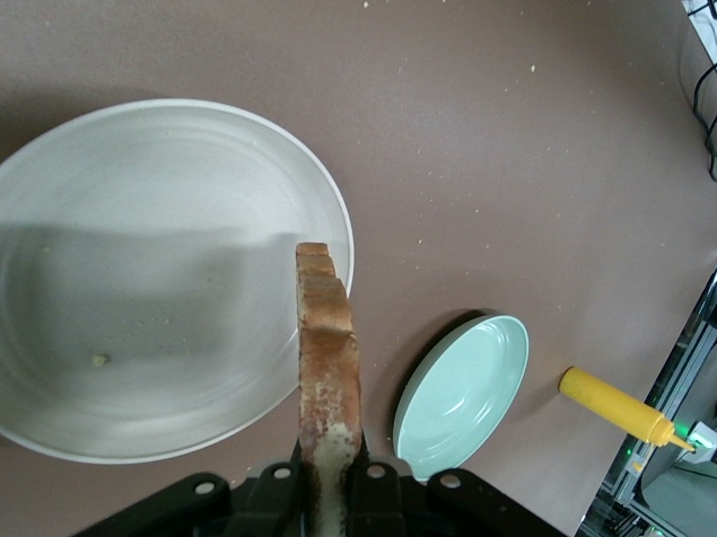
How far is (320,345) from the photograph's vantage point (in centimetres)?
13.0

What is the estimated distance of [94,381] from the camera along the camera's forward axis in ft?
0.767

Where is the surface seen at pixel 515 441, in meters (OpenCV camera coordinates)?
(0.245, 0.271, 0.675)

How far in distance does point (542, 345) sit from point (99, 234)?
56.3 centimetres

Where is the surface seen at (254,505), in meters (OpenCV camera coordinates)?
(-0.024, 0.054, 0.098)

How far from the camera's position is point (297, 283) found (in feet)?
0.574

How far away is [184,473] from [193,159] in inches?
8.52

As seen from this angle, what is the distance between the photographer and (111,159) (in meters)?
0.199

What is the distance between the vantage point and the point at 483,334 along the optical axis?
1.531 ft

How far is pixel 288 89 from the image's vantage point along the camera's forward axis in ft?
0.819

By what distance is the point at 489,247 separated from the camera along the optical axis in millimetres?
434

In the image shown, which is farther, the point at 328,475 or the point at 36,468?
the point at 36,468

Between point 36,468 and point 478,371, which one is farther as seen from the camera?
point 478,371

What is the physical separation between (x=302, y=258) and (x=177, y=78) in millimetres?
112

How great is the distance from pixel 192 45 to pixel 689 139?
0.743 metres

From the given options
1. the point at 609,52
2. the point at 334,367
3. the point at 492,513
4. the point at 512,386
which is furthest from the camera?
the point at 512,386

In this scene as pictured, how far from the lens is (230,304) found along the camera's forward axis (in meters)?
0.269

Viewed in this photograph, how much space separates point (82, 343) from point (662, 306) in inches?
42.28

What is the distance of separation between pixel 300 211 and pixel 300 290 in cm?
12.4

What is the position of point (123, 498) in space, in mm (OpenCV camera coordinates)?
(-152, 148, 279)

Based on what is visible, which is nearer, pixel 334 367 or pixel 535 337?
pixel 334 367

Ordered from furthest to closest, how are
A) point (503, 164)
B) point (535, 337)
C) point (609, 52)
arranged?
point (535, 337), point (609, 52), point (503, 164)

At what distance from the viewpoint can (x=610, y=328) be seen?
2.502 ft
